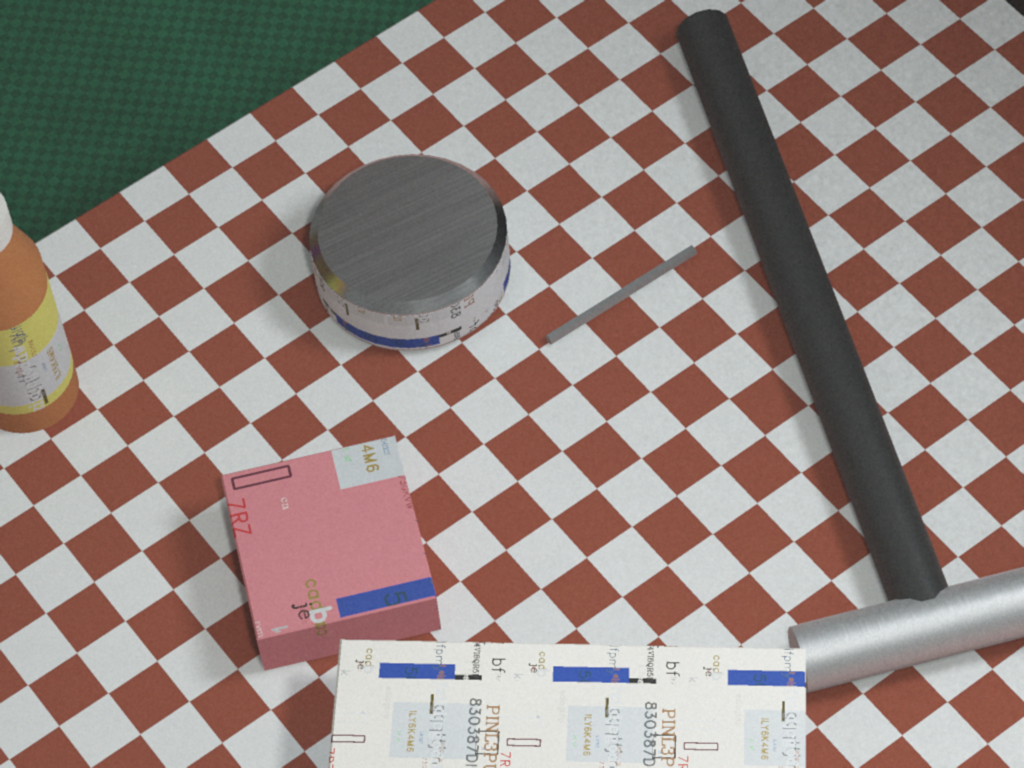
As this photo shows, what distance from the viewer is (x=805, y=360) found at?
4.303ft

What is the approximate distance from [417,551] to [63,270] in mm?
231

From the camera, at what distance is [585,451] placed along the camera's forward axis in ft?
4.32

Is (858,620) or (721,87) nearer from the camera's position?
(858,620)

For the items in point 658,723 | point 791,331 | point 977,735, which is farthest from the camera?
point 791,331

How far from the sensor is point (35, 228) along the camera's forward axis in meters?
2.52

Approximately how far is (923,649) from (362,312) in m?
0.28

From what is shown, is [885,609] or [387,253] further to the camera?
[387,253]

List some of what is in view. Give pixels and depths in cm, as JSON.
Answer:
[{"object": "box", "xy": [330, 552], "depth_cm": 126.3}]

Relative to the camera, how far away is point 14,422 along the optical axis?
1329 millimetres

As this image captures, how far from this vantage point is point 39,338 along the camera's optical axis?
4.231ft

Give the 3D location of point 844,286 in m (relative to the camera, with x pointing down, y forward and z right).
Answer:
(-0.042, 1.355, 0.143)

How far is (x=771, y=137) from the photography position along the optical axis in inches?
54.13

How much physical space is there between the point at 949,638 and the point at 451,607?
7.93 inches

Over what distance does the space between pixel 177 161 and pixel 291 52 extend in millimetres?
1207

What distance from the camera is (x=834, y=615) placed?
4.080 ft

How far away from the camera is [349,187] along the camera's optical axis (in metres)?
1.35

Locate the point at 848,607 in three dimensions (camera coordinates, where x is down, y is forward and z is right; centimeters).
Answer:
(9.0, 126.8, 13.6)
